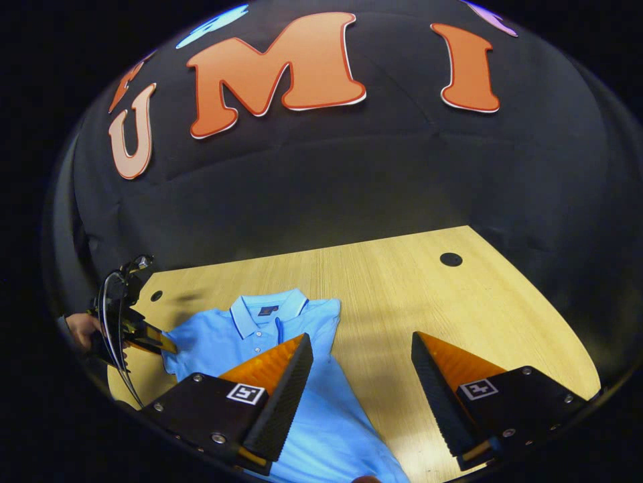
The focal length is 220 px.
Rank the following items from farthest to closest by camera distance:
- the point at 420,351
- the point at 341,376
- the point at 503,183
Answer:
the point at 503,183 > the point at 341,376 > the point at 420,351

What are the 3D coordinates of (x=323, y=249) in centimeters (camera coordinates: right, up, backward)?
(0.4, -2.4, -54.9)

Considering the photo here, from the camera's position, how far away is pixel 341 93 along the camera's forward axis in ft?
0.962

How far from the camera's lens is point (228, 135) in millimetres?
349

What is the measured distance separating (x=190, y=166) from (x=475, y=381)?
560mm

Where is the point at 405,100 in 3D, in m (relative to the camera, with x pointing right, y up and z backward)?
(0.139, 0.295, -0.292)

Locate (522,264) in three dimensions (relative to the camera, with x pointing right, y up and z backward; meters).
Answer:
(0.609, -0.078, -0.439)

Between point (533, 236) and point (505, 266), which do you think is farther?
point (533, 236)

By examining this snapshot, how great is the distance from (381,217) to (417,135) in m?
0.228

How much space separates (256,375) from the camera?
91mm

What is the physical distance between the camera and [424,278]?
378 mm

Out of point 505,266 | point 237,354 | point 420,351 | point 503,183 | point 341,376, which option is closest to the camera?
point 420,351

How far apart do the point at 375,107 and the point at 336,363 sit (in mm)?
480

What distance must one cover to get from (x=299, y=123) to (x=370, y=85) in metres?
0.150

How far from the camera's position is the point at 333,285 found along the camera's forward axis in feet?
1.394

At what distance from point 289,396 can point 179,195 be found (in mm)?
537

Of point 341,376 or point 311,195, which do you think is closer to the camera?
point 341,376

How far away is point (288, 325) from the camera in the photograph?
340 mm

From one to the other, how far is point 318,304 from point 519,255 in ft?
1.978

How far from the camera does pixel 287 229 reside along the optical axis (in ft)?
1.674

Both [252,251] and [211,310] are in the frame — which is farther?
[252,251]

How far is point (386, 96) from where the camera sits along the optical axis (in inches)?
11.45

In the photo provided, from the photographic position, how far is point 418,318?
0.302 meters
